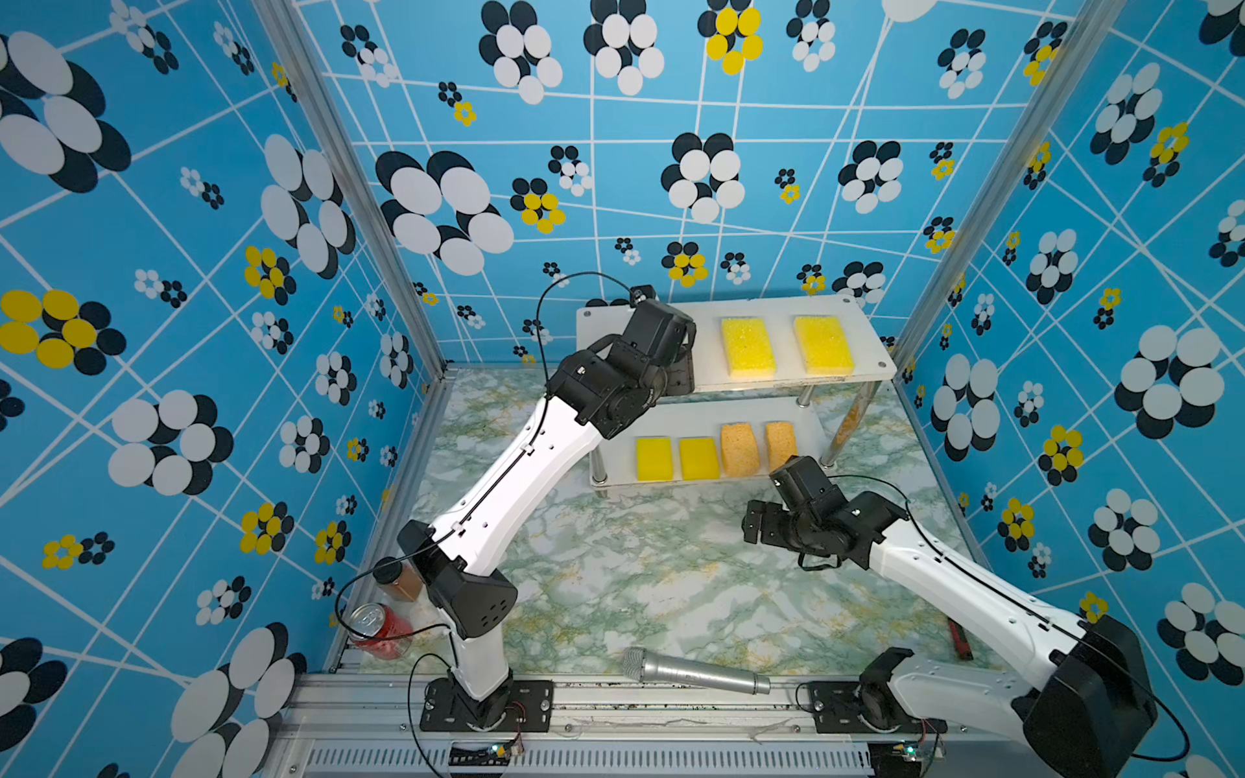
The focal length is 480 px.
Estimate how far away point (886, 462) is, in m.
1.046
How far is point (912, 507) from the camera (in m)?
0.974
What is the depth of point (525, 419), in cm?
113.3
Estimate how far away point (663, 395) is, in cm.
64.3
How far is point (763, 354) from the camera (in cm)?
73.6
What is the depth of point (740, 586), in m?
0.876
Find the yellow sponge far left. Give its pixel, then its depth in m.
(653, 455), 0.972 m
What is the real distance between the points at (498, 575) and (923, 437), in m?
1.058
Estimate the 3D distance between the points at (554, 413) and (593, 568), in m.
0.523
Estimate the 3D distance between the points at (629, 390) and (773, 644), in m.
0.583
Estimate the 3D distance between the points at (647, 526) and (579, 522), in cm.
13.8
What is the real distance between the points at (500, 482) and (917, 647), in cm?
78.2
